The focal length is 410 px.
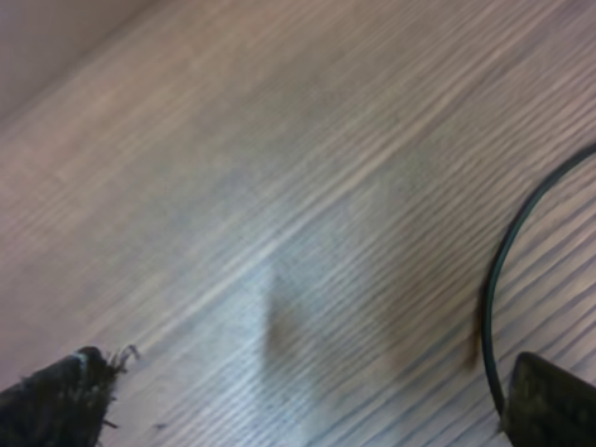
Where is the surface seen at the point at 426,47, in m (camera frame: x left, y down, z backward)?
(-0.078, -0.107, -0.245)

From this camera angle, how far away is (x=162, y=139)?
25.8cm

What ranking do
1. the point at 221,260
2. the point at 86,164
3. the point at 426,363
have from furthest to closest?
1. the point at 86,164
2. the point at 221,260
3. the point at 426,363

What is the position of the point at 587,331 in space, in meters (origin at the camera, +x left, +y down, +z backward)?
(-0.152, 0.057, -0.207)

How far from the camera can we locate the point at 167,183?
0.828ft

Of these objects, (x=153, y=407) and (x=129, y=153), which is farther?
(x=129, y=153)

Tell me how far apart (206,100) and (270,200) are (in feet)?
0.253

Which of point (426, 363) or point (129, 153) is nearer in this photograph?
point (426, 363)

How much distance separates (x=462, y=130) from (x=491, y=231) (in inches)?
2.39

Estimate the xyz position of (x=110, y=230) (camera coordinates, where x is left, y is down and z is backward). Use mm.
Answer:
(113, 4, -252)

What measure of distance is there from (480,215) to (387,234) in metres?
0.053

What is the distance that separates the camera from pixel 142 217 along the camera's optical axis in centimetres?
25.1

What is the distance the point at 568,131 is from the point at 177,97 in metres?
0.235

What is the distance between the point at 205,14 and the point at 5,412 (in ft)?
0.861

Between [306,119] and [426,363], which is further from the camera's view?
[306,119]

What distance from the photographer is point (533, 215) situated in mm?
220

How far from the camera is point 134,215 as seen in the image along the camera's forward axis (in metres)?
0.252

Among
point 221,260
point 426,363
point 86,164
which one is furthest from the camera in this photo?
point 86,164

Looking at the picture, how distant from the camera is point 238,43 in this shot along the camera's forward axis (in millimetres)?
262

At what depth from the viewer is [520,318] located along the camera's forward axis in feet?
0.698

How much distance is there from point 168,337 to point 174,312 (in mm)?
14

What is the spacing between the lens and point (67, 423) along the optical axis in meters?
0.077

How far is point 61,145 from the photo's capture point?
0.875 feet
